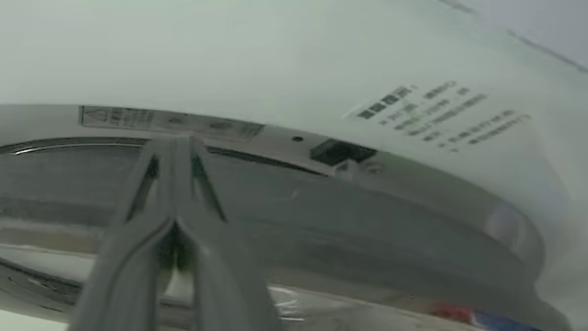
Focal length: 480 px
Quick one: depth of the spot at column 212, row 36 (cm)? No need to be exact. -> 14 cm from the camera.
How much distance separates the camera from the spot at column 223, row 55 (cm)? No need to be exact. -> Close to 15 cm.
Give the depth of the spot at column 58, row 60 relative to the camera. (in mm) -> It's roughly 142 mm from the lens.
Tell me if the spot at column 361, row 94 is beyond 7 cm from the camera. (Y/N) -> Y.
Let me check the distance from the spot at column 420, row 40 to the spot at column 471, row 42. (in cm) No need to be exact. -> Approximately 2 cm.
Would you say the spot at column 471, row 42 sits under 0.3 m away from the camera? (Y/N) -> Y.
